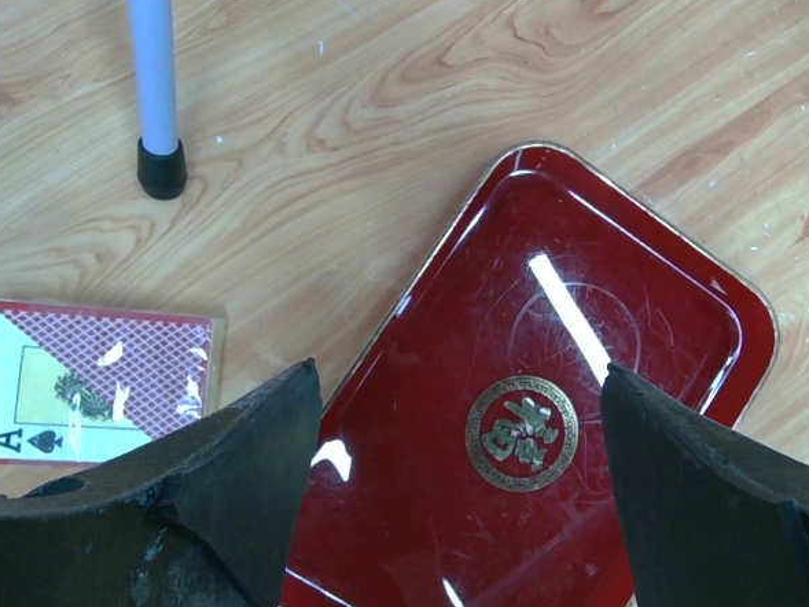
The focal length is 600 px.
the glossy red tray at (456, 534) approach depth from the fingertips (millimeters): 11
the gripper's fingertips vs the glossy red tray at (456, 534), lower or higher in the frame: higher
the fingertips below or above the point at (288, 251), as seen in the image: below
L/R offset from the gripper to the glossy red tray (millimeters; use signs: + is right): -3
